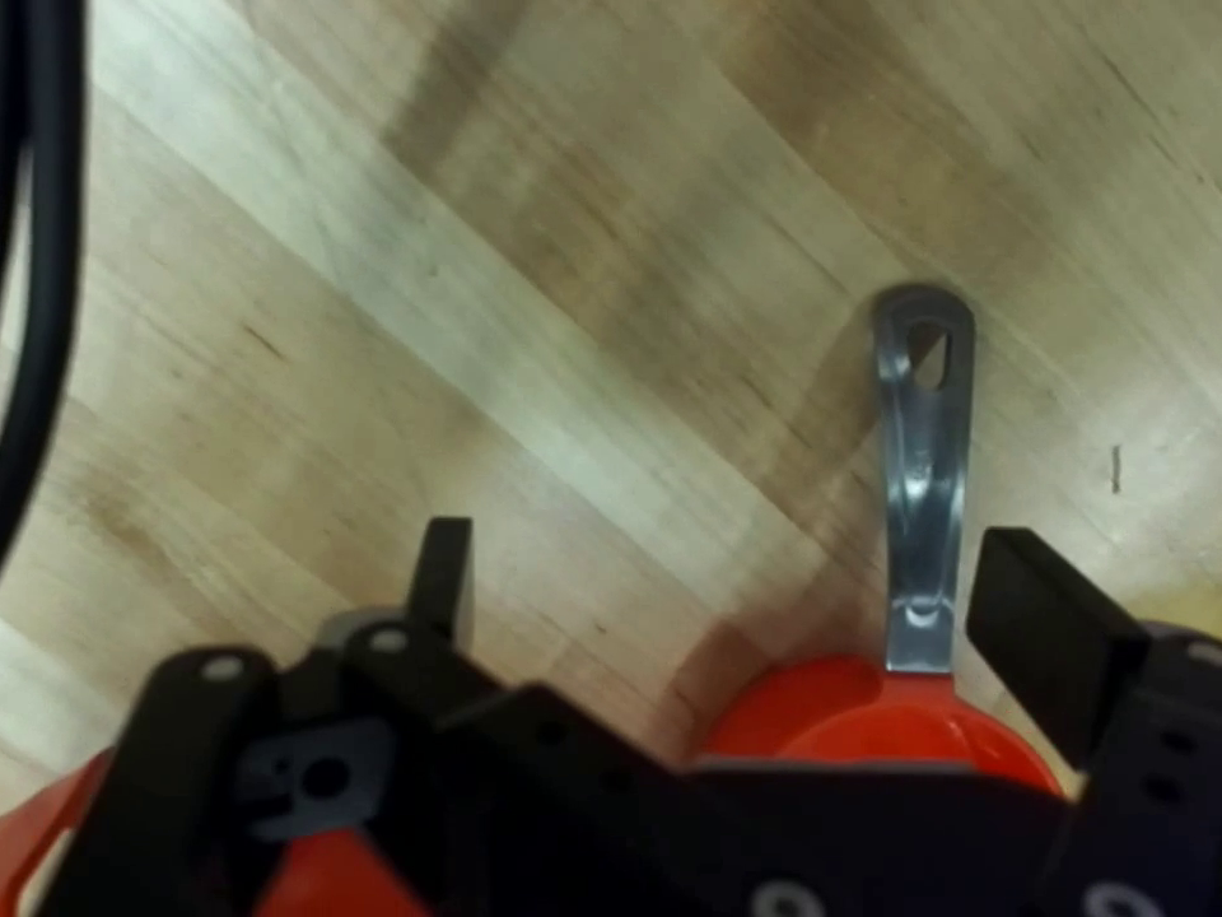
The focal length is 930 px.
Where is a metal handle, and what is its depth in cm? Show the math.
Location: (922, 412)
Edge pixels: (924, 288), (924, 673)
Size in pixels = 673 − 288 = 385 px
True size ≈ 7.6 cm
Distance = focal length × true size / size in pixels = 930 × 7.6 / 385 = 18.4 cm
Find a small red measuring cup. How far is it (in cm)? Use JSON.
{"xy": [838, 711], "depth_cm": 18.3}
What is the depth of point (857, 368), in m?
0.194
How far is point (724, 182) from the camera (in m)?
0.180
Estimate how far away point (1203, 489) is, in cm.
20.7
